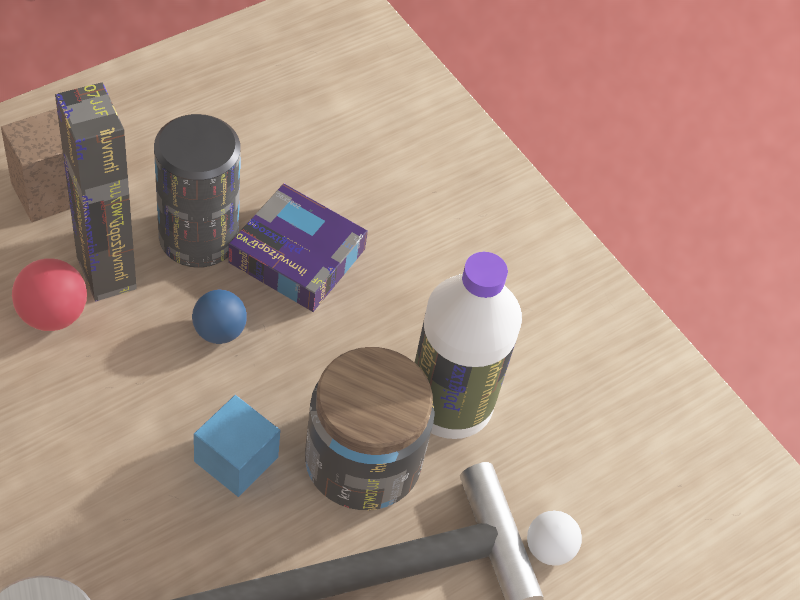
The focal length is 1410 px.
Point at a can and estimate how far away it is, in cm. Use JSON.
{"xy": [197, 189], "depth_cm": 107.8}
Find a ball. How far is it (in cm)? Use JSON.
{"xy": [49, 294], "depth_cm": 107.5}
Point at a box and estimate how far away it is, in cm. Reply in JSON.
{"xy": [97, 189], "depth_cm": 102.6}
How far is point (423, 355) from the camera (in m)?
1.042
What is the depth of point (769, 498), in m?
1.102
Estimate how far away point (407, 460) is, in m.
1.005
